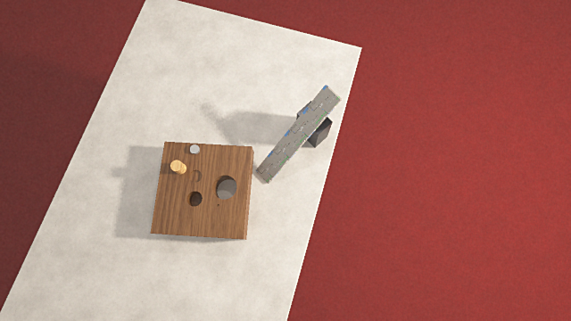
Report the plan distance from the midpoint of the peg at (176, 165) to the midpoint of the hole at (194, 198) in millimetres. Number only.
69

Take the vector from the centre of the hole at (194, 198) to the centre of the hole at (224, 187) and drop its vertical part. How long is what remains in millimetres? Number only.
63

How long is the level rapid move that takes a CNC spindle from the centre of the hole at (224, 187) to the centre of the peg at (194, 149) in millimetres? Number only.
100

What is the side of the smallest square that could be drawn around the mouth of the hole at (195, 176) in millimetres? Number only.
26

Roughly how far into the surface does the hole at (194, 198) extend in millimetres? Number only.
30

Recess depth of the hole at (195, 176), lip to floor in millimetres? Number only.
4

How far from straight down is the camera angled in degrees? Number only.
14

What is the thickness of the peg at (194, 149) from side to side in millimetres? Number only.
19

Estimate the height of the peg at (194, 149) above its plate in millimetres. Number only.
7

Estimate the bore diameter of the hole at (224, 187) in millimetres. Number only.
49

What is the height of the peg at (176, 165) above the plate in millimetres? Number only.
29

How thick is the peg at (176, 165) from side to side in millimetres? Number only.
22

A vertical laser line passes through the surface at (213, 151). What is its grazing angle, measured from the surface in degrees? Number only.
90

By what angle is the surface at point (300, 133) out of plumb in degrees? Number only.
53

